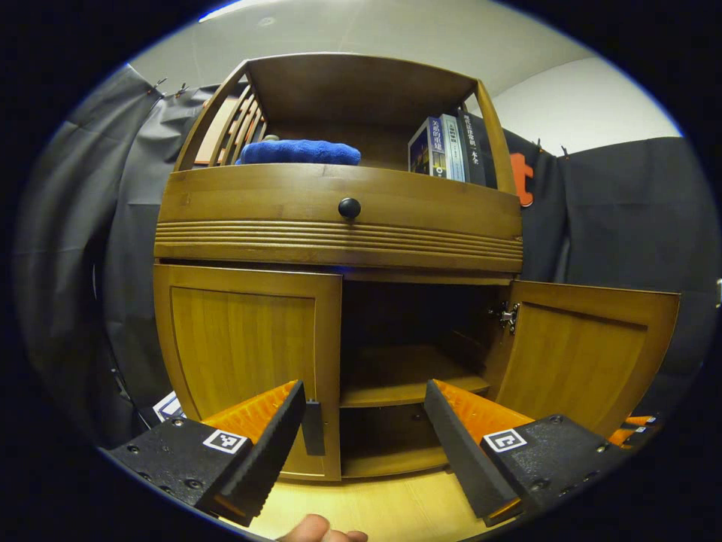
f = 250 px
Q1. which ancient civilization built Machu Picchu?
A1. The Inca built Machu Picchu in the 15th century.

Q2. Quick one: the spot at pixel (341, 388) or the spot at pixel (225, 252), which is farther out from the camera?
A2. The more distant is the spot at pixel (341, 388).

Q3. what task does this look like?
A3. Probably opening or closing cabinet doors

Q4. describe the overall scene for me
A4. A fisheye view shows a wooden cabinet with a drawer, two lower doors and an open top shelf, with dark curtains around it. The right door is open and the left one is shut. Two black and orange gripper jaws reach in from the bottom, and some fingertips show at the lower edge.

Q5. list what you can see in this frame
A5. A wooden cabinet, a folded blue cloth, a few books, dark curtains, black and orange gripper jaws, and some fingertips.

